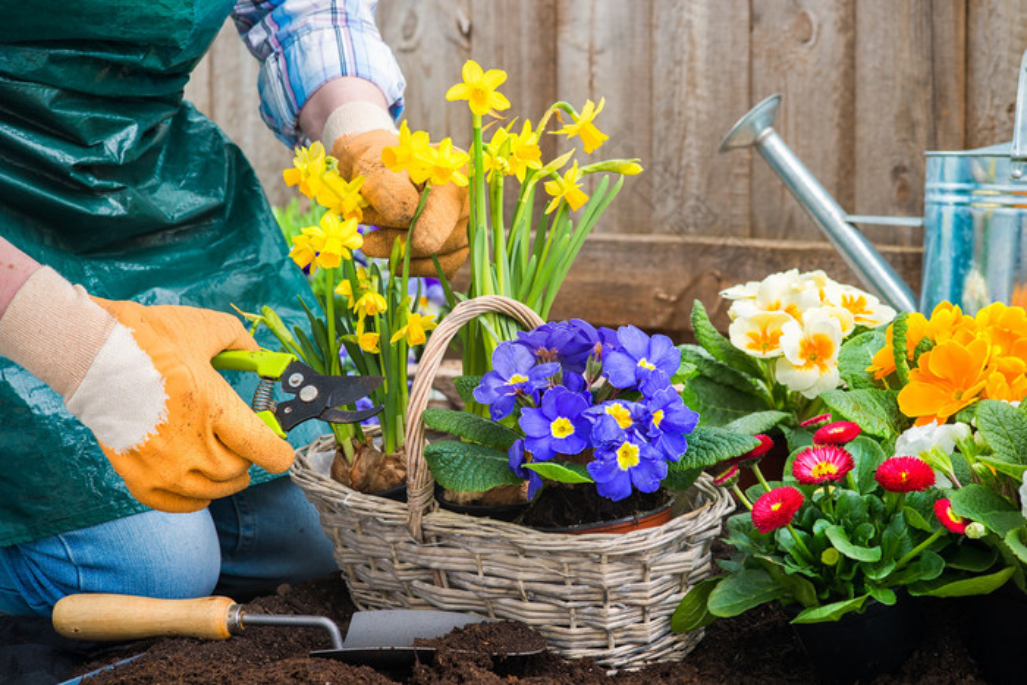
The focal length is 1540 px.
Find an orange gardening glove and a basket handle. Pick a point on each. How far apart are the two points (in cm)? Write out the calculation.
Orange gardening glove: at (396, 192), depth ≈ 103.1 cm
Basket handle: at (423, 392), depth ≈ 93.9 cm
Gap across the image ≈ 13.3 cm
Depth gap = 103.1 − 93.9 = 9.2 cm
Straight-line distance = √(gap across the image² + depth gap²) = √(13.3² + 9.2²) = 16.2 cm
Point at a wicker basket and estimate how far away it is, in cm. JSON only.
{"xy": [512, 556], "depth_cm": 93.4}
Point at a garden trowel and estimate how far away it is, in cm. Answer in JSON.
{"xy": [229, 621], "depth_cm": 101.2}
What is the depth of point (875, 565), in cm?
90.8
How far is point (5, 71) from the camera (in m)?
1.11
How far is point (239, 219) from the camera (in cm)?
130.7
